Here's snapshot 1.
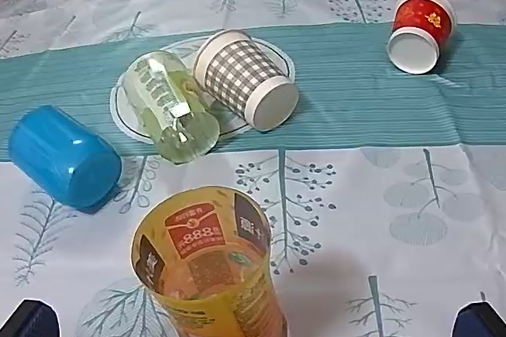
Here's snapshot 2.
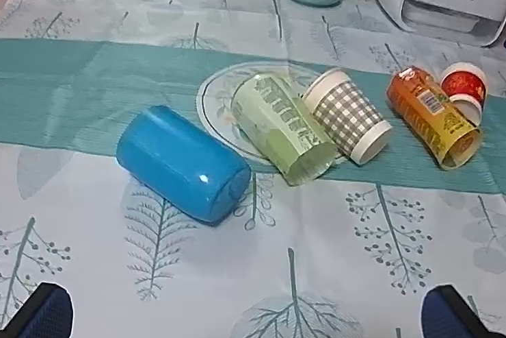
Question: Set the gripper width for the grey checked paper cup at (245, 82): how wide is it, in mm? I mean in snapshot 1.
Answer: I'd put it at 74 mm.

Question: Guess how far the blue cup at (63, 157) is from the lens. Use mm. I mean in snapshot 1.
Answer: Estimated at 462 mm.

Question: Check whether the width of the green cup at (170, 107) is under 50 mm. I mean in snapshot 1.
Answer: No.

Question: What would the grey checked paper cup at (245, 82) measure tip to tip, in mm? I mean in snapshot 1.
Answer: Probably 130 mm.

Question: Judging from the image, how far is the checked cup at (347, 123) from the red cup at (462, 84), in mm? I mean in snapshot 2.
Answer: It comes to 254 mm.

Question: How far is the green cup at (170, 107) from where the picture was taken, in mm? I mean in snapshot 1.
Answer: Looks like 494 mm.

